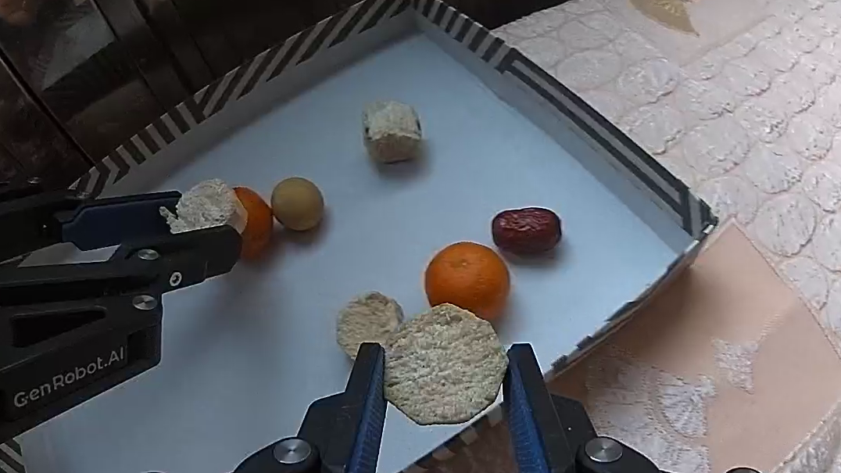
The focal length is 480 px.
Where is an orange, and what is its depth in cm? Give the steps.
Location: (468, 281)
Opposite edges: (426, 267), (509, 289)
Apparent size = sqrt((509 - 426)**2 + (289 - 267)**2) = 86 px
Real size ~ 3.2 cm
Depth = focal length * real size / apparent size = 480 * 3.2 / 86 = 17.9 cm
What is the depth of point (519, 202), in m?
0.215
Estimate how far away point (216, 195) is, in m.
0.177
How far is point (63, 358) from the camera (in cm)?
8.0
